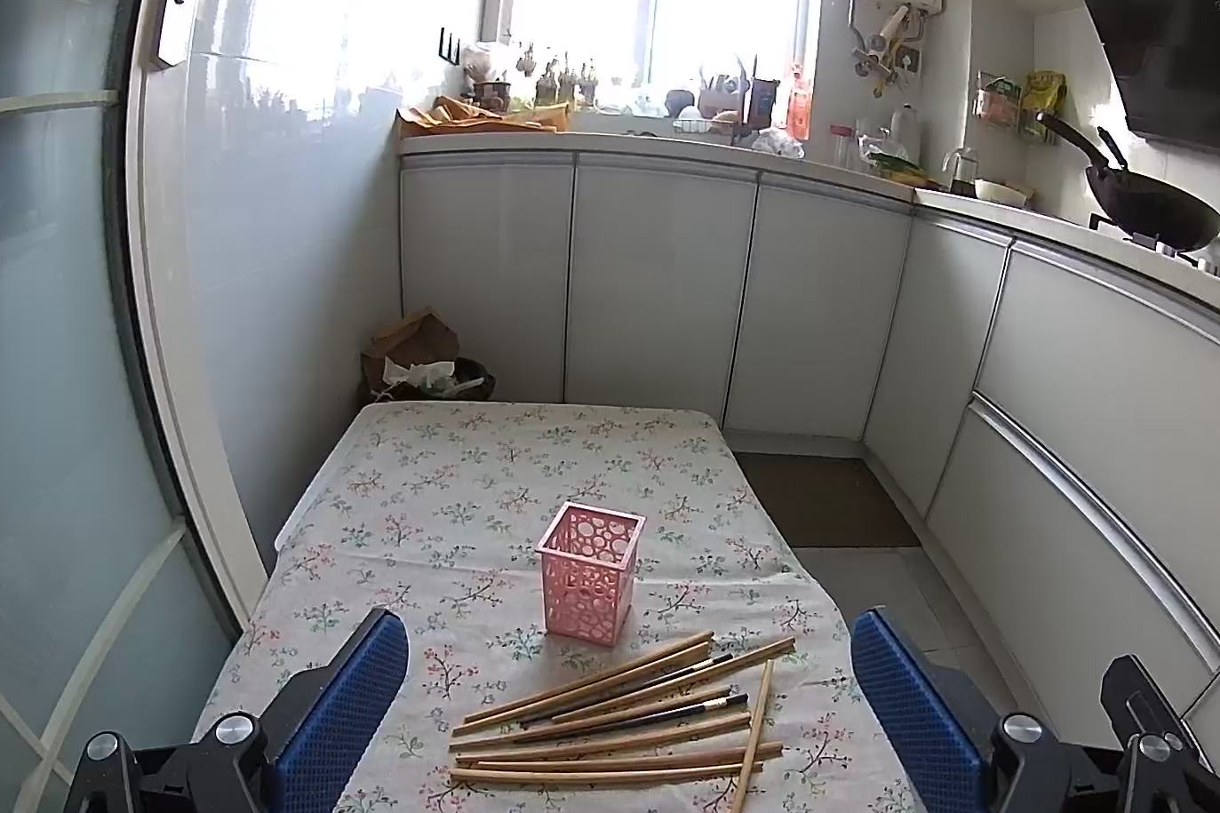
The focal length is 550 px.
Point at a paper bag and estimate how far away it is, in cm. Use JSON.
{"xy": [426, 337], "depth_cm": 106.7}
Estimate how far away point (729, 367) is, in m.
1.297
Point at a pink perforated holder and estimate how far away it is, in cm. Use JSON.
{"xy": [591, 576], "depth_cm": 44.6}
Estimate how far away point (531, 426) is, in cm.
82.2
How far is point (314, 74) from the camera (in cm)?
58.3
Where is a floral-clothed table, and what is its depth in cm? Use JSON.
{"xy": [420, 505], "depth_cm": 63.4}
